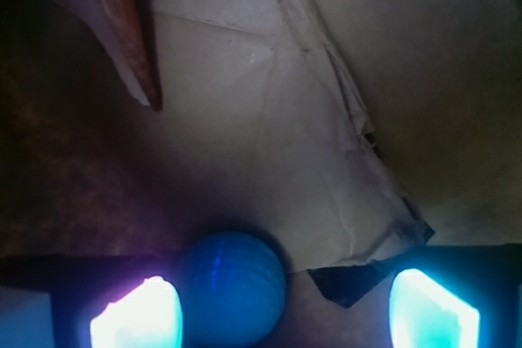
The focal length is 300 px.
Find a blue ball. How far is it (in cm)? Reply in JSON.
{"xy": [236, 288], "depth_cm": 9.5}
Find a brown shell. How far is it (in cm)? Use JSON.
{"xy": [109, 13], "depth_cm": 7.5}
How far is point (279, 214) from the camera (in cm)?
11.1
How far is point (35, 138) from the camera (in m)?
0.095
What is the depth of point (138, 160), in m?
0.107
